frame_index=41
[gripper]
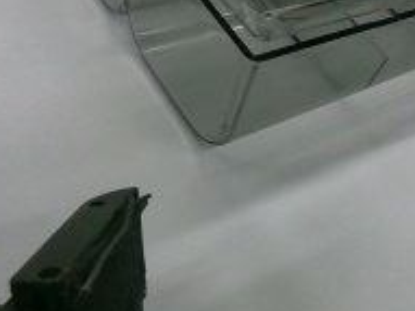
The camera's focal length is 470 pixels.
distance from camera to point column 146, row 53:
160mm
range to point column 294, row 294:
126mm
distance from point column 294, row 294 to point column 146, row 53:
90mm
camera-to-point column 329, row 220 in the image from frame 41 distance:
142mm
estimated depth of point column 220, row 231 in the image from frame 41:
133mm
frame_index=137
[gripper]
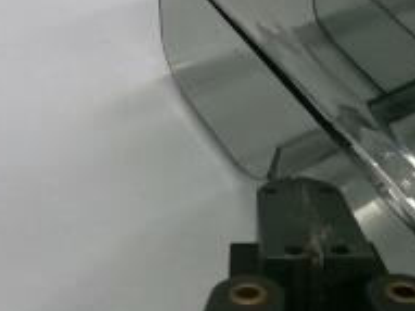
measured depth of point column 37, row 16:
189mm
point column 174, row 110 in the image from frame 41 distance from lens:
155mm
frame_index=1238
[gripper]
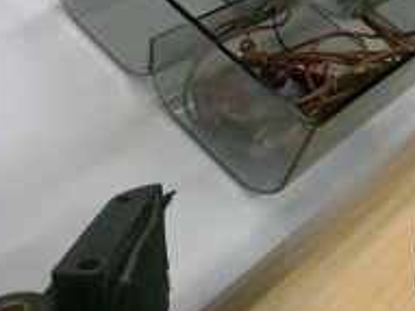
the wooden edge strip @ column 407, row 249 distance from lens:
175mm
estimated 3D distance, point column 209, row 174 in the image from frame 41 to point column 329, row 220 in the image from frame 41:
39mm
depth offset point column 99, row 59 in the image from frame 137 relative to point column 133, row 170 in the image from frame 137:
27mm
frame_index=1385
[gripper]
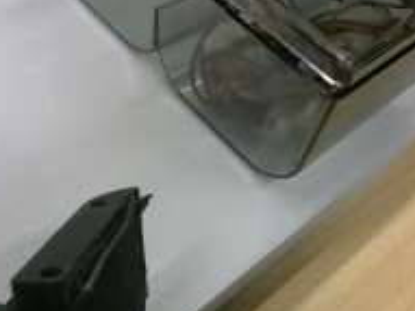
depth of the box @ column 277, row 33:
109mm
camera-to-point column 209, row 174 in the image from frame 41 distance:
143mm
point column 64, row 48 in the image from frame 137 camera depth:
180mm
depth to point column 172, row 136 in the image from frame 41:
149mm
